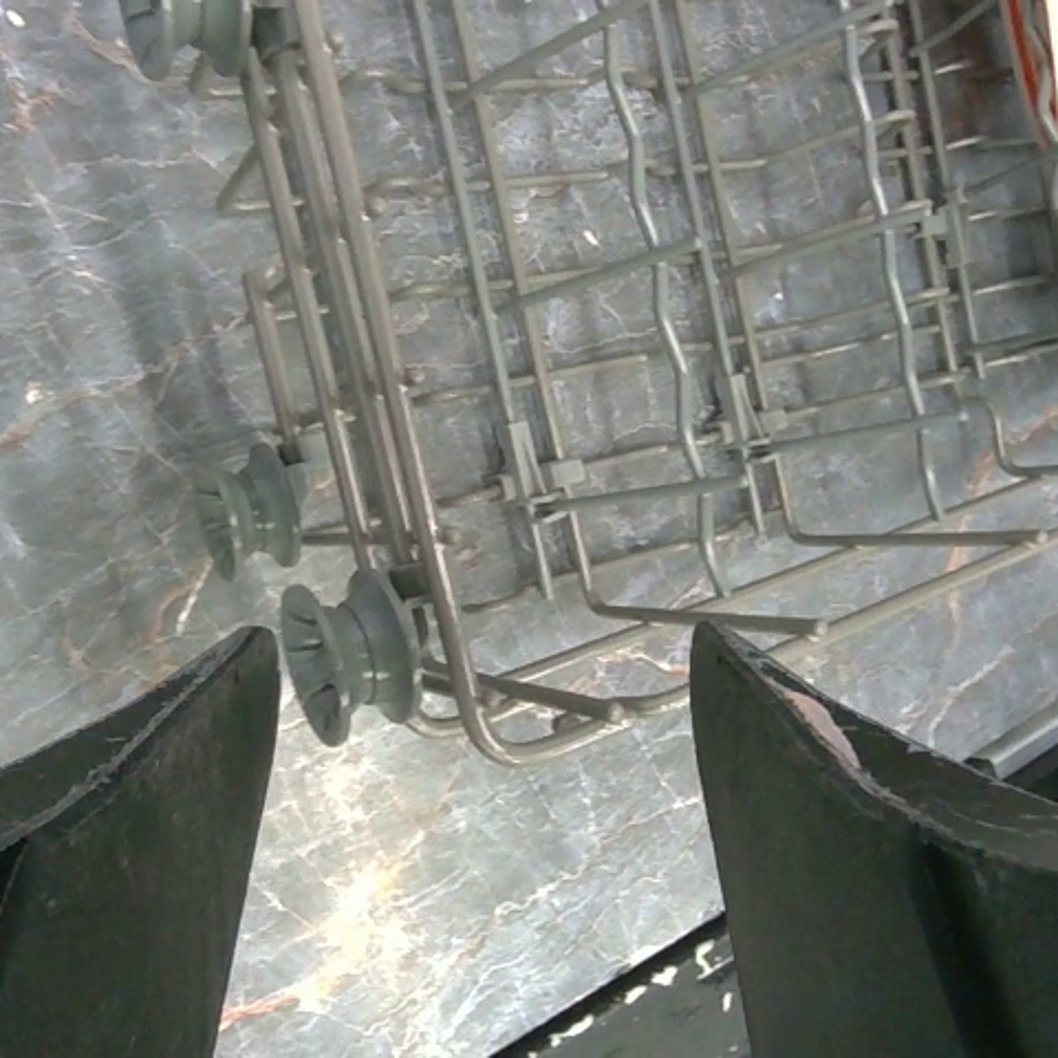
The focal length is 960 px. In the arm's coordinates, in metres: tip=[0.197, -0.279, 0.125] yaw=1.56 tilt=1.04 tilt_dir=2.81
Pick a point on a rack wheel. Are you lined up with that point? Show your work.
Rack wheel: at (351, 644)
Going straight down, the gripper lands at: (430, 646)
Error right in the picture ≈ -0.013 m
Error up in the picture ≈ 0.001 m
Picture right, in the arm's axes = (cos(yaw), sin(yaw)) = (cos(1.56), sin(1.56)) = (0.011, 1.000)
Picture up, in the arm's axes = (-sin(yaw), cos(yaw)) = (-1.000, 0.011)
Move = error right * picture right + error up * picture up = -0.013 * (0.011, 1.000) + 0.001 * (-1.000, 0.011) = (-0.001, -0.013) m
Target = tip + move = (0.197, -0.279) + (-0.001, -0.013) = (0.196, -0.292) m
Distance to move = sqrt((-0.001)^2 + (-0.013)^2) = 0.013 m
Lined up (within 0.02 m)? 0.013 < 0.02, so yes
